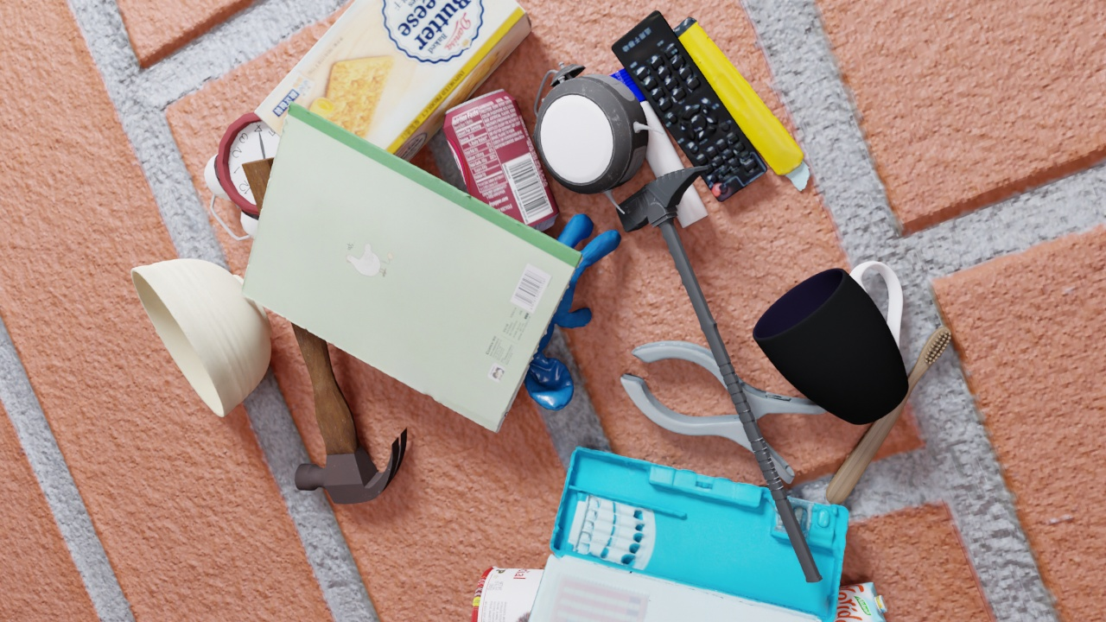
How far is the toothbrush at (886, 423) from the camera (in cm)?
62.4
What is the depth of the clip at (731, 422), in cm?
64.6
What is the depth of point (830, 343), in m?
0.555
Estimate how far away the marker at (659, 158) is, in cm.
63.4
